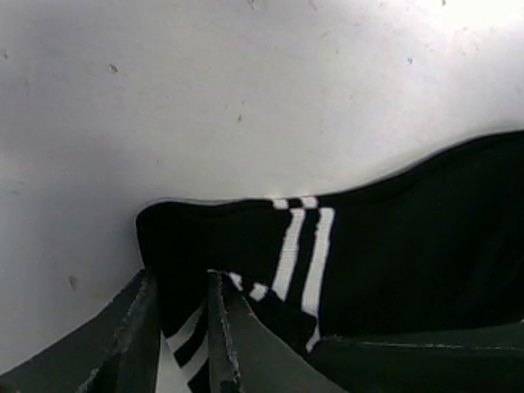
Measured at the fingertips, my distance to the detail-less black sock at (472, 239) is 10.7 centimeters.
